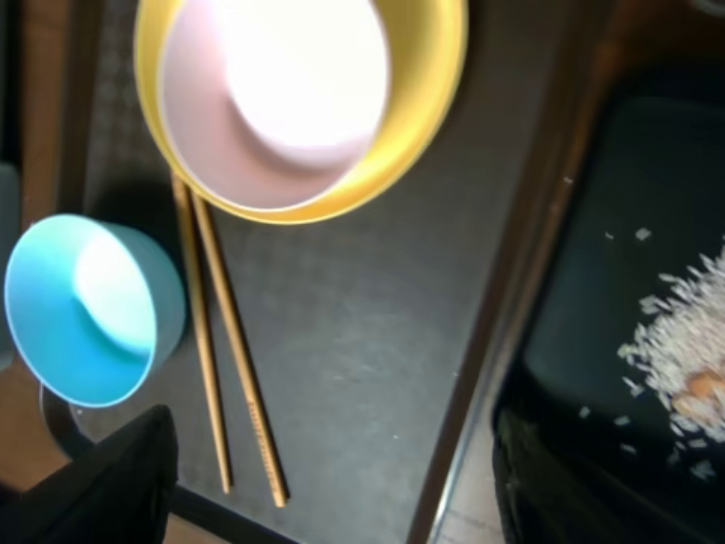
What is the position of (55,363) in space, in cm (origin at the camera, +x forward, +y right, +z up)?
(31.1, -20.4, -6.1)

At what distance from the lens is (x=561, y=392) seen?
10.27 inches

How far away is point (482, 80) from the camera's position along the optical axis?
0.246m

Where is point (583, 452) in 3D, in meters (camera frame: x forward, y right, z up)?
(0.262, 0.115, -0.094)

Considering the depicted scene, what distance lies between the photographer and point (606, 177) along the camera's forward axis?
23.8 cm

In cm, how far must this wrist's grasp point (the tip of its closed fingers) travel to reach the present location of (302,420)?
22.2

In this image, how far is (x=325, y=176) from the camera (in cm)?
26.7

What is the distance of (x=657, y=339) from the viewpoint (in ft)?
0.797

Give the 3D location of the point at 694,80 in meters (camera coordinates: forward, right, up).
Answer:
(0.223, 0.145, 0.084)

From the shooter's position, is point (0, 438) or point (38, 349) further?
point (0, 438)

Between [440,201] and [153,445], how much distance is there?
200 mm

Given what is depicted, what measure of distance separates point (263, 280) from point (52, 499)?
0.781 feet

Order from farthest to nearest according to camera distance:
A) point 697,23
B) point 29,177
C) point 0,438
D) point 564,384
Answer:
1. point 0,438
2. point 29,177
3. point 564,384
4. point 697,23

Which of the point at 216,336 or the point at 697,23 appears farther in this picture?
the point at 216,336

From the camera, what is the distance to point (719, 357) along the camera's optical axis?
232 mm

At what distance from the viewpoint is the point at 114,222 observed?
0.322 meters

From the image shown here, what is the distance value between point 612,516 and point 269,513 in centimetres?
30.9

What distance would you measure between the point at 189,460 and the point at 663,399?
11.47 inches

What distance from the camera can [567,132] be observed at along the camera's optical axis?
0.239 m

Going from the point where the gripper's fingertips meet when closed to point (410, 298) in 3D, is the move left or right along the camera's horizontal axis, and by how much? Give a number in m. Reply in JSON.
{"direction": "right", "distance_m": 0.033}

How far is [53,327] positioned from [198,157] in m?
0.171

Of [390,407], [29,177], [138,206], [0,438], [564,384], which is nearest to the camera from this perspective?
[564,384]

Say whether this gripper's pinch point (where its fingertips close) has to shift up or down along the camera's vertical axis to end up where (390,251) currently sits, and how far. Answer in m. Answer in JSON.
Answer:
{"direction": "up", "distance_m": 0.046}

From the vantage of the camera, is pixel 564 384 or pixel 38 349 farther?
pixel 38 349

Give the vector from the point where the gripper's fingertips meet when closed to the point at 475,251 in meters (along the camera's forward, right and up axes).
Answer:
(0.166, 0.065, 0.045)

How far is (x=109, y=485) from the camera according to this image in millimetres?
74

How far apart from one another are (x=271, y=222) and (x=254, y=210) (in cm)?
5.0
